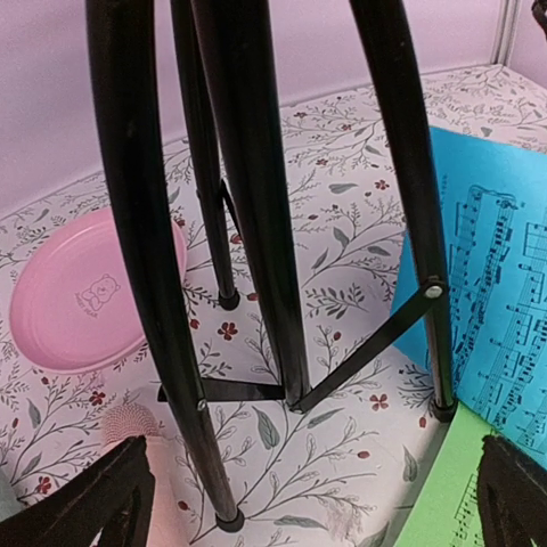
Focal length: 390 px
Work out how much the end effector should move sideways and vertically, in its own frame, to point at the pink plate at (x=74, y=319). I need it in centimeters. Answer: Left by 23 cm; down by 10 cm.
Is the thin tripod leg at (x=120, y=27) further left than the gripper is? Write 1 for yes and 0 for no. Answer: 1
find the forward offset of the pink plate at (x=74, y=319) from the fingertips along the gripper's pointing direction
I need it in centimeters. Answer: About 21 cm.
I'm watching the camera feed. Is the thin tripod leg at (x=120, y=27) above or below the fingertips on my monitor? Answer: Above.
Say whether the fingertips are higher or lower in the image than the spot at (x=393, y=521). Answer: Higher.
